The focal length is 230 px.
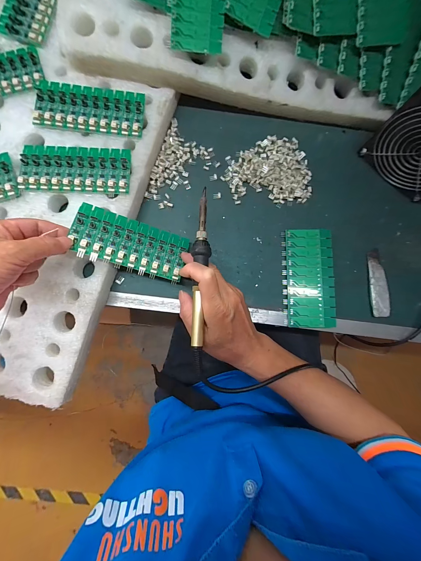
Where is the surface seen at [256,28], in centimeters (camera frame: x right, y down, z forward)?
(5.8, -31.5, 28.4)

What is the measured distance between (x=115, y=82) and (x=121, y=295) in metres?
0.29

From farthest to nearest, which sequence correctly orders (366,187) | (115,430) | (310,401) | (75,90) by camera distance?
(115,430), (366,187), (75,90), (310,401)

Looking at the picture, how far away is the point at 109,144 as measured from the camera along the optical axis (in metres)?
0.30

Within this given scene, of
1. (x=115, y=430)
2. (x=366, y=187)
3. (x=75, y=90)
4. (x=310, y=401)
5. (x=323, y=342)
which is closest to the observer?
(x=310, y=401)

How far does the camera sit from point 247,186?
0.34 metres

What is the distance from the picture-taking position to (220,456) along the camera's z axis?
230 millimetres

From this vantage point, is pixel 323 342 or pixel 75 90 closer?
pixel 75 90

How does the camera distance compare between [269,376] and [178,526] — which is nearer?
[178,526]

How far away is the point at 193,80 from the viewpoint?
299 mm

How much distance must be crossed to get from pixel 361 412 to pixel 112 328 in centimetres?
96.0

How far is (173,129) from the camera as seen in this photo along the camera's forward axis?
13.30 inches

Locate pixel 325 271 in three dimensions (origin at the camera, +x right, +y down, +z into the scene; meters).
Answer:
(0.161, -0.013, 0.318)

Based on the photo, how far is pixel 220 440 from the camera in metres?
0.25

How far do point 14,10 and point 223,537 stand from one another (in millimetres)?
610

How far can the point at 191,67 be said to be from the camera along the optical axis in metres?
0.29

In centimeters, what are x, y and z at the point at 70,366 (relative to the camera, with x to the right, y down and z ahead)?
(-17.0, 10.4, 27.5)

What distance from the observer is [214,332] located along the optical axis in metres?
0.24

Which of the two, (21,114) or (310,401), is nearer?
(310,401)

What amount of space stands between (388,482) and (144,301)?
0.31 m

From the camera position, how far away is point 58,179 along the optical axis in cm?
29.1

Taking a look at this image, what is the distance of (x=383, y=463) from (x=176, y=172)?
41.9 cm

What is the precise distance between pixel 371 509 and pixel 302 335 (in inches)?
11.45
